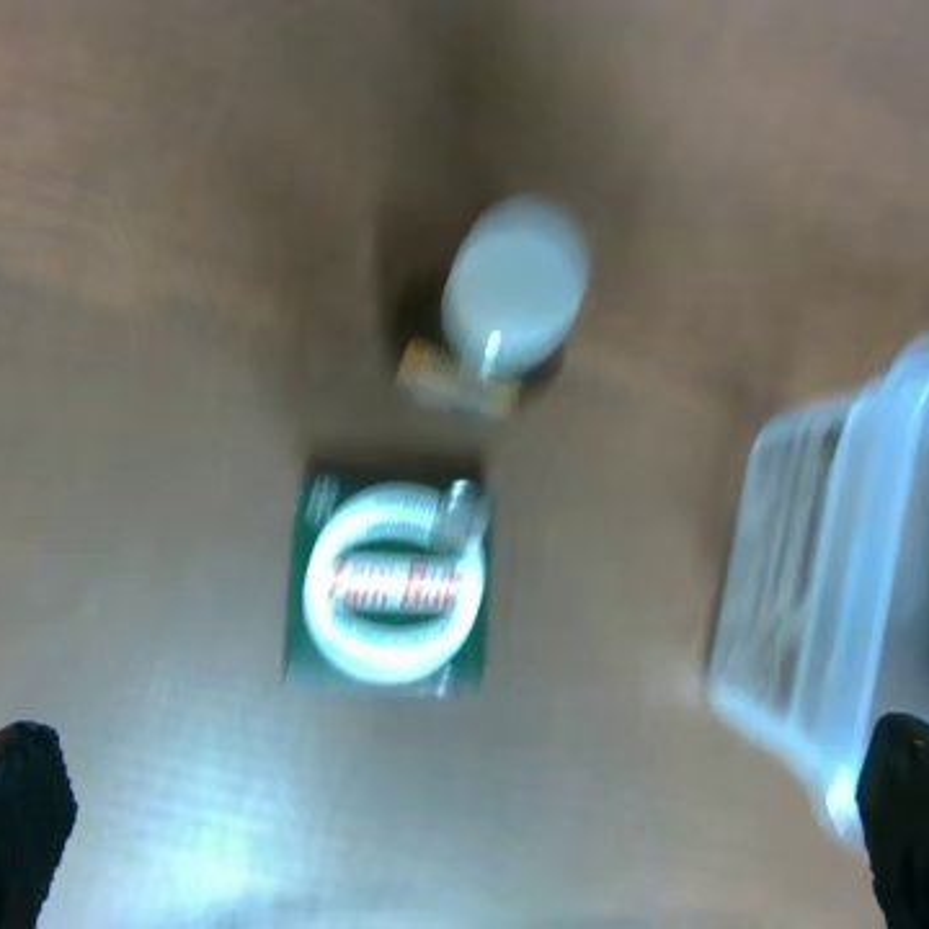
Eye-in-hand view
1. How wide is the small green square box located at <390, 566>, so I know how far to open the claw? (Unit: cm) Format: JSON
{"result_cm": 6.2}
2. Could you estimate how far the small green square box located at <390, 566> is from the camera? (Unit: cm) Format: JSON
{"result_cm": 26.8}
